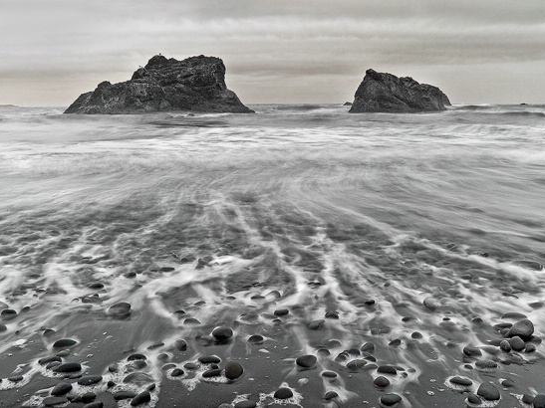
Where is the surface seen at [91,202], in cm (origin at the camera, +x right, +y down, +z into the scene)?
(-330, -3, 822)

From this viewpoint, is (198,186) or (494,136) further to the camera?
(494,136)

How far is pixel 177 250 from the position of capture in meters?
5.48

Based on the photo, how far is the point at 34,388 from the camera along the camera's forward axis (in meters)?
2.76

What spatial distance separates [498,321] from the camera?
11.7 feet

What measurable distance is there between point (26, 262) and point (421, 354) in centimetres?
418

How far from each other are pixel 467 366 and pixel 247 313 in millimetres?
1736

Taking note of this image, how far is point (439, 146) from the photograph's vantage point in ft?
64.6

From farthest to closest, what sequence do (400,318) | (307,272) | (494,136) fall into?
(494,136) → (307,272) → (400,318)

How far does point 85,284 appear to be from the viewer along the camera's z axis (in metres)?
4.39

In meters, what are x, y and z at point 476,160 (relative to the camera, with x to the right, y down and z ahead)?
(6.97, -1.48, 15.14)

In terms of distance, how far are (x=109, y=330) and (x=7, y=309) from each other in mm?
979

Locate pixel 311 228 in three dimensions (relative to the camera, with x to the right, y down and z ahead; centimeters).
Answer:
(57, 36, 661)

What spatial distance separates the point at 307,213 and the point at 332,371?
4.71 m

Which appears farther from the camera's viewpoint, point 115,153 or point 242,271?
point 115,153

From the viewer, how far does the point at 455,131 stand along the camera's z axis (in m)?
30.4

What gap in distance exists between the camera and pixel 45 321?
11.9 ft

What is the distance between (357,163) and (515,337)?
1155cm

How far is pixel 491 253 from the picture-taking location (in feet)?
17.5

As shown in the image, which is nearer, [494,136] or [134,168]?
[134,168]

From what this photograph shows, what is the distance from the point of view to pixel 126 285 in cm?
438

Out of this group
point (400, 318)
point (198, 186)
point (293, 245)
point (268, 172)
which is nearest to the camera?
point (400, 318)

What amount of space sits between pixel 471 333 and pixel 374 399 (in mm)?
1167
